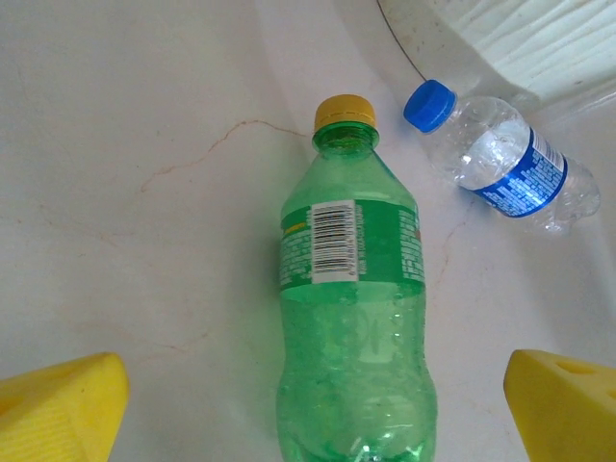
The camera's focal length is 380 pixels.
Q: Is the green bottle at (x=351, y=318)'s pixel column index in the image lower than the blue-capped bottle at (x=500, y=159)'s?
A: yes
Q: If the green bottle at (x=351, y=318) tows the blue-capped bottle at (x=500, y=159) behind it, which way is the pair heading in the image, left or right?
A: left
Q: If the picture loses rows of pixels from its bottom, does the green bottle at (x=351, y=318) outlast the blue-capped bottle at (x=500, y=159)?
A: no
